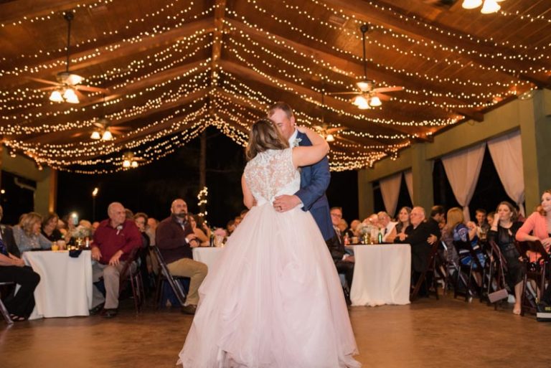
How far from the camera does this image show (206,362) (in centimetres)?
281

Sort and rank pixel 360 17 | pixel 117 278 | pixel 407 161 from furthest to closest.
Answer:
pixel 407 161 > pixel 360 17 > pixel 117 278

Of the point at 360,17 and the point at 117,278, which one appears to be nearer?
the point at 117,278

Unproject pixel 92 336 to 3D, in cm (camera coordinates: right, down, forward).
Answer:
(-148, 123, 461)

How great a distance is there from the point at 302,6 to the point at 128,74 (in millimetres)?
4008

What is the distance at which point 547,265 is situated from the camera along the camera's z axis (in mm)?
5234

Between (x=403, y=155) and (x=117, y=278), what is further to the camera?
(x=403, y=155)

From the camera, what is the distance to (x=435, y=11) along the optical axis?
23.7 ft

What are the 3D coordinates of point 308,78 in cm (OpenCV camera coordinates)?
(63, -199, 1080)

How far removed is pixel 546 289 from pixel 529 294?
2.37ft

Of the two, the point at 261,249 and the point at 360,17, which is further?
the point at 360,17

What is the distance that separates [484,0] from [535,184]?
188 inches

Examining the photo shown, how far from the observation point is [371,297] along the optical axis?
21.5 ft

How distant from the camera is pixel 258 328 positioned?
2.78 m

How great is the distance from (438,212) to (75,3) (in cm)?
557

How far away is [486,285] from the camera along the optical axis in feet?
23.9

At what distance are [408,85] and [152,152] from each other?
11794 millimetres

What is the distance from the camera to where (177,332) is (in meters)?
4.76

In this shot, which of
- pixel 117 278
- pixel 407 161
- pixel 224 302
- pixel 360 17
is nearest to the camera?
pixel 224 302

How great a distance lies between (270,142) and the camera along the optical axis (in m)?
3.03

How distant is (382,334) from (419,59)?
545cm

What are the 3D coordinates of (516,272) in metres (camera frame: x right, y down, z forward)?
(2.52, 0.93, 5.96)

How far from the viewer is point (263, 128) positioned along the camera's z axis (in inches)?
120
